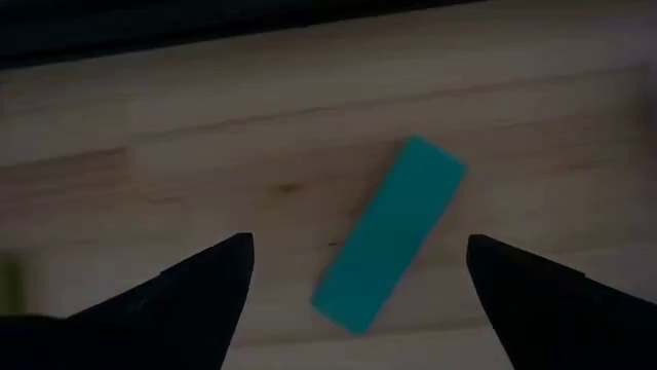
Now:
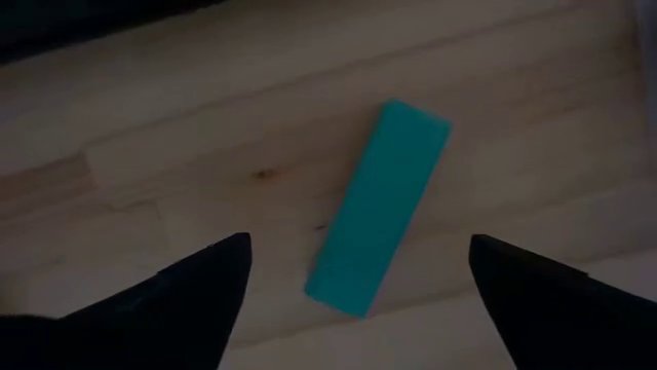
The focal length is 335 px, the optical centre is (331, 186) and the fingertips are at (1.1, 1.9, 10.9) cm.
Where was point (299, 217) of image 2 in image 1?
[314, 232]
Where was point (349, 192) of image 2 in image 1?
[365, 214]
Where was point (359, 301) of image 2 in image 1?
[362, 317]
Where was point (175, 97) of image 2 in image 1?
[221, 107]
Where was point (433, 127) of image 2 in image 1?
[451, 165]
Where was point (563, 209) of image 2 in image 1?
[566, 258]
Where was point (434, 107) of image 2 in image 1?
[454, 147]
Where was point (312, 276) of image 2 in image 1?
[320, 288]
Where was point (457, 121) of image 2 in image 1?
[472, 163]
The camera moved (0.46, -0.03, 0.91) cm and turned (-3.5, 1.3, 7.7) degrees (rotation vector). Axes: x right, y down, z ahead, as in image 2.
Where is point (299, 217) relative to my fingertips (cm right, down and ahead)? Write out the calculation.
Same point in image 1: (314, 232)
Lens distortion: small, but the shift is too small to rely on once the turn is undone
Depth by eye ~ 13.2 cm
Right of the camera = (x - centre x) * depth / focal length = (299 - 331) * 13.2 / 335 = -1.3 cm
Down from the camera = (y - centre y) * depth / focal length = (217 - 186) * 13.2 / 335 = 1.2 cm
From the fingertips = (right, down, depth) - fingertips = (-1.3, 1.2, 13.2) - (1.1, 1.9, 10.9) = (-2.4, -0.7, 2.3) cm
Would closing now pinch that exact spot? no
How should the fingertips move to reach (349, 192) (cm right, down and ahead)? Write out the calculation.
Same point in image 1: (365, 214)
Lens distortion: small, but the shift is too small to rely on once the turn is undone
Depth by eye ~ 11.8 cm
Right of the camera = (x - centre x) * depth / focal length = (349 - 331) * 11.8 / 335 = 0.6 cm
Down from the camera = (y - centre y) * depth / focal length = (192 - 186) * 11.8 / 335 = 0.2 cm
From the fingertips = (right, down, depth) - fingertips = (0.6, 0.2, 11.8) - (1.1, 1.9, 10.9) = (-0.5, -1.7, 0.9) cm
Would closing now pinch that exact spot? maybe
